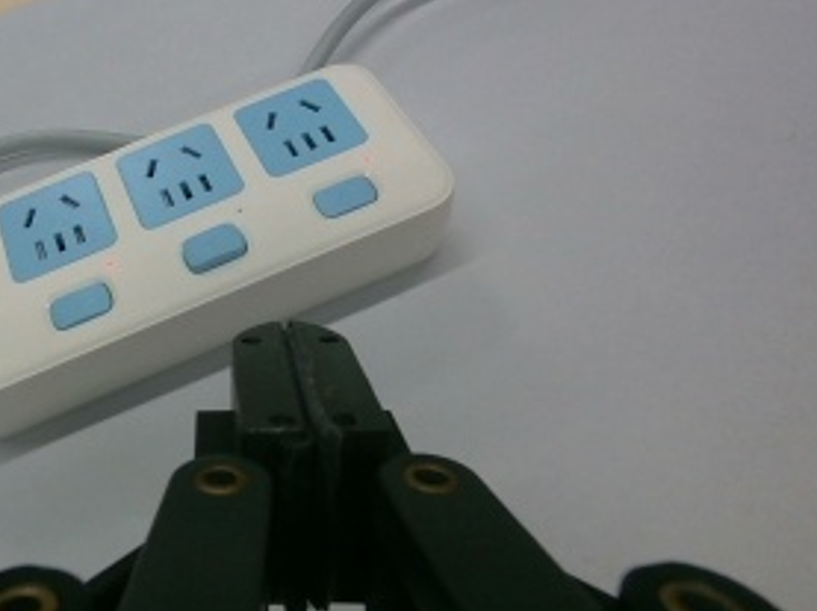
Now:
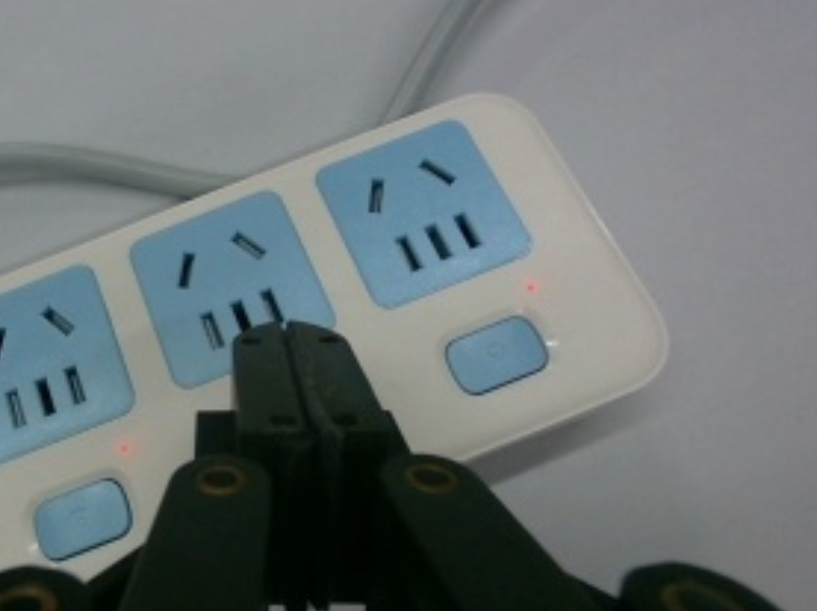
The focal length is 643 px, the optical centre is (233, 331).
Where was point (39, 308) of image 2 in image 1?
[58, 196]
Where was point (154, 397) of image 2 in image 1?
[130, 235]
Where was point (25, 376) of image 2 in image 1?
[47, 232]
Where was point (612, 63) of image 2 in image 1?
[446, 63]
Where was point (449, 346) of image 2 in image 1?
[316, 193]
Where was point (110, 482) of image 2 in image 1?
[100, 284]
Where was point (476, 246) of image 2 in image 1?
[333, 141]
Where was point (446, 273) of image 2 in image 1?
[314, 156]
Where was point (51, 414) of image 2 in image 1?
[63, 251]
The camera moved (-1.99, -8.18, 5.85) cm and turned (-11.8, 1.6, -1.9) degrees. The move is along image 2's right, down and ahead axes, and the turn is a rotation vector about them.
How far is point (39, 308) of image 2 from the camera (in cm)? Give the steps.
Match in image 1: (58, 196)
Lens distortion: small
Without the rotation = (58, 196) rotated by (11.8, -1.6, 1.9) degrees = (33, 41)
Disparity in y = 41 - 308 = -267 px
Pixels from centre = 41 - 331 = -290 px
Depth = (focal length * move down - pixels from centre * move ahead) / disparity = (643 * (-8.18) - (-290) * 5.85) / (-267) = (-5259.74 - (-1696.5)) / (-267) = -3563.24 / (-267) = 13.3 cm
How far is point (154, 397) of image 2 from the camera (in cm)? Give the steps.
Match in image 1: (130, 235)
Lens distortion: small
Without the rotation = (130, 235) rotated by (11.8, -1.6, 1.9) degrees = (111, 88)
Disparity in y = 88 - 397 = -309 px
Pixels from centre = 88 - 331 = -243 px
Depth = (focal length * move down - pixels from centre * move ahead) / disparity = (643 * (-8.18) - (-243) * 5.85) / (-309) = (-5259.74 - (-1421.55)) / (-309) = -3838.19 / (-309) = 12.4 cm
